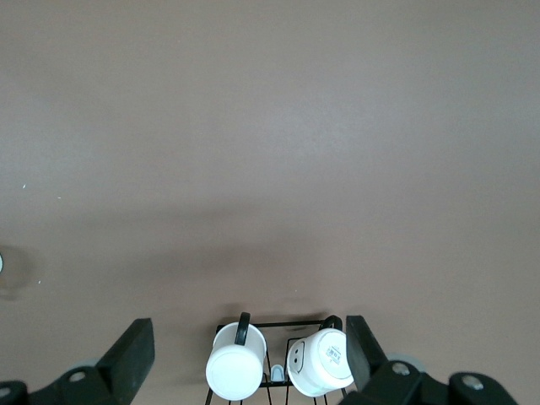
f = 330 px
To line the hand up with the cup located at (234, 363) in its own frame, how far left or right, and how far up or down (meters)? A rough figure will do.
It's 0.04 m left and 0.21 m down.
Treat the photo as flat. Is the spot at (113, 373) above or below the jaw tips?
The spot at (113, 373) appears below the jaw tips in the photo.
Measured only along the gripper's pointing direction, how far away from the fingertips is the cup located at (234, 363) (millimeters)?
I'd say 292 mm.
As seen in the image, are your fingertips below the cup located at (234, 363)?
No.
